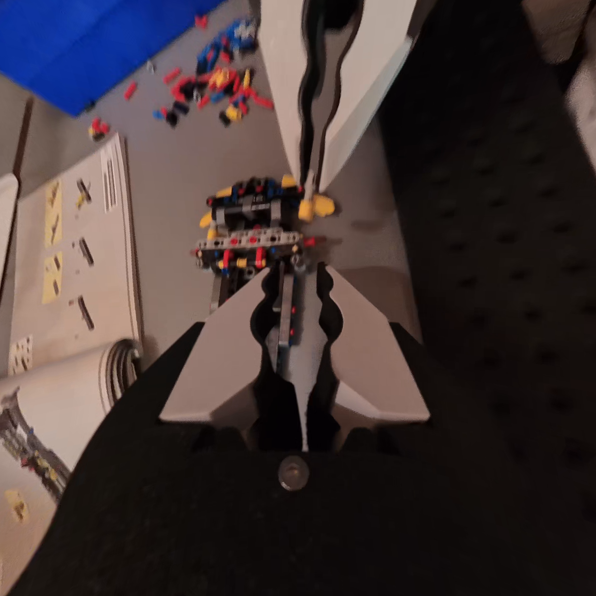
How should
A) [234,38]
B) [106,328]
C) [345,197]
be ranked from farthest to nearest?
[234,38] > [106,328] > [345,197]

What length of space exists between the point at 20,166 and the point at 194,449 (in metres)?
0.557

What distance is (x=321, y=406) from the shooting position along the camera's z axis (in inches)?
6.78

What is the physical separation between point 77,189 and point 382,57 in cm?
37.8

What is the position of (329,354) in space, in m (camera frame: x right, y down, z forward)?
(0.010, 0.018, 0.082)

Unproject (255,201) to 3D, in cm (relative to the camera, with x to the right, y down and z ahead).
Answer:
(-3.2, -7.4, 19.1)

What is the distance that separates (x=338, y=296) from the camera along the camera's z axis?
11.0 centimetres

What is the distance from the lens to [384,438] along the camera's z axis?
0.205 feet

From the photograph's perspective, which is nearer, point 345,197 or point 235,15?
point 345,197

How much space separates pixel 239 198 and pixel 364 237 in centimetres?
10.3

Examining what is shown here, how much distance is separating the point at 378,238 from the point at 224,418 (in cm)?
15.9

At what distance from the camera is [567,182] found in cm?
13.4

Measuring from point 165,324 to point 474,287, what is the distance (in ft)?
0.783

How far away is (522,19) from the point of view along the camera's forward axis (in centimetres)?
16.0

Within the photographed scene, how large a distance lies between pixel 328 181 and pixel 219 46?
281 millimetres

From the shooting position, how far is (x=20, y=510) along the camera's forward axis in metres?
0.233

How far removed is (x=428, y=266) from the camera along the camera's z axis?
0.153m

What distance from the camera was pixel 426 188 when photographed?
0.159 m

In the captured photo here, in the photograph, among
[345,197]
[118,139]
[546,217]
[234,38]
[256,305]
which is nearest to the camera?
[256,305]

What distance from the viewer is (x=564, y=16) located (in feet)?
0.642

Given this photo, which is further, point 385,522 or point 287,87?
point 287,87

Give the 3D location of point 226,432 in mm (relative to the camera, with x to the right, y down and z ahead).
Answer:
(-17, 32, 59)

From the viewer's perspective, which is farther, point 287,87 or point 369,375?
point 287,87
